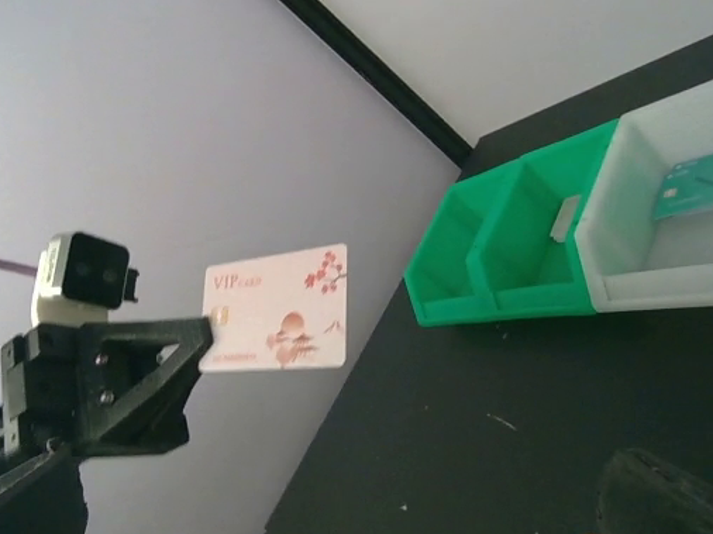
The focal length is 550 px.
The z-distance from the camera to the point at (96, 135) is 71 centimeters.
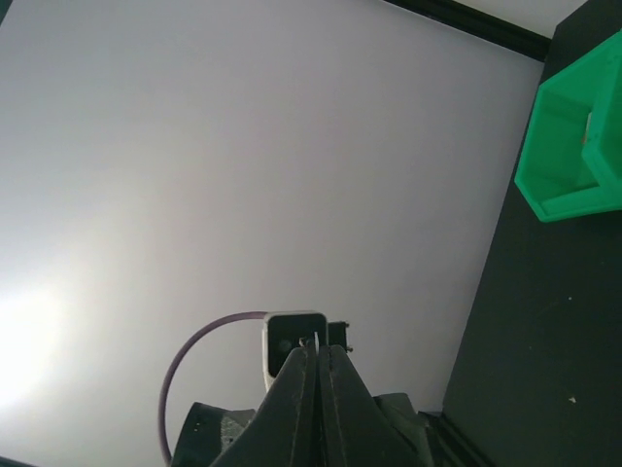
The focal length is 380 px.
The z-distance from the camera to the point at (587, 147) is 38 centimeters.
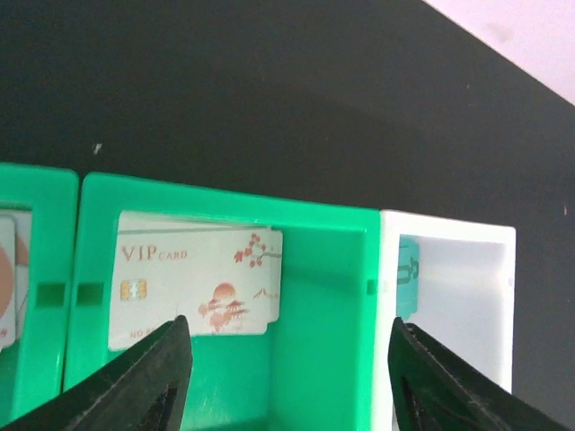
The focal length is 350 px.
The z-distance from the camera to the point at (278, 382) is 21 centimeters.
